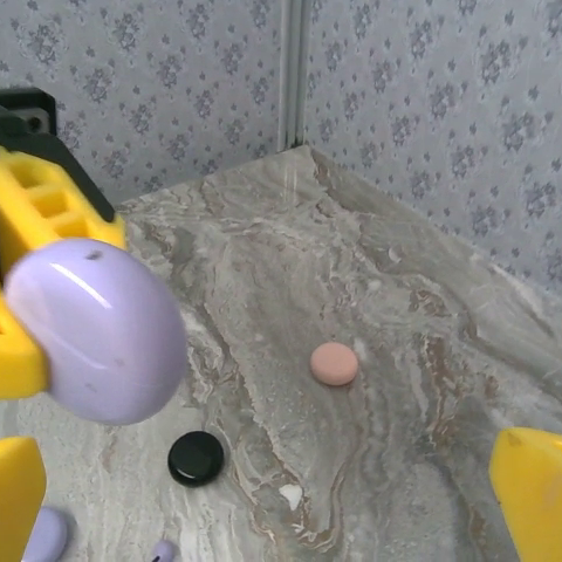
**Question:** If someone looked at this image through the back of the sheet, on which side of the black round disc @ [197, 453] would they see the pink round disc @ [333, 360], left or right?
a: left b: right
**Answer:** a

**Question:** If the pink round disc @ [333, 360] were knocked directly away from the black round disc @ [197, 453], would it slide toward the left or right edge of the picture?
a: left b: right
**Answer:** b

